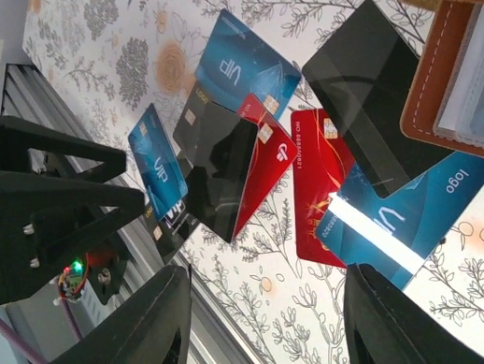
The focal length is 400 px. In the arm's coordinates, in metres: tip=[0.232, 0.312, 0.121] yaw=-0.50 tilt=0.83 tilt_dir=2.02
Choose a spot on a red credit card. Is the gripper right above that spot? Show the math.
Red credit card: at (324, 160)
Spot straight below the gripper: (444, 218)
Gap right in the picture ≈ -0.062 m
Gap up in the picture ≈ 0.024 m
Picture right, in the arm's axes = (cos(yaw), sin(yaw)) = (cos(-0.50), sin(-0.50)) = (0.878, -0.479)
Picture up, in the arm's axes = (-sin(yaw), cos(yaw)) = (0.479, 0.878)
Move = gap right * picture right + gap up * picture up = -0.062 * (0.878, -0.479) + 0.024 * (0.479, 0.878) = (-0.043, 0.051) m
Target = tip + move = (0.232, 0.312) + (-0.043, 0.051) = (0.189, 0.363) m
Length of the move = sqrt((-0.043)^2 + 0.051^2) = 0.067 m
Lined up (within 0.02 m)? 0.067 >= 0.02, so no
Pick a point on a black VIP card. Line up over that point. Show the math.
Black VIP card: at (360, 69)
Spot straight below the gripper: (444, 218)
Gap right in the picture ≈ -0.038 m
Gap up in the picture ≈ 0.070 m
Picture right, in the arm's axes = (cos(yaw), sin(yaw)) = (cos(-0.50), sin(-0.50)) = (0.878, -0.479)
Picture up, in the arm's axes = (-sin(yaw), cos(yaw)) = (0.479, 0.878)
Move = gap right * picture right + gap up * picture up = -0.038 * (0.878, -0.479) + 0.070 * (0.479, 0.878) = (0.000, 0.080) m
Target = tip + move = (0.232, 0.312) + (0.000, 0.080) = (0.232, 0.392) m
Length of the move = sqrt(0.000^2 + 0.080^2) = 0.080 m
Lined up before moving (within 0.02 m)? 0.080 >= 0.02, so no
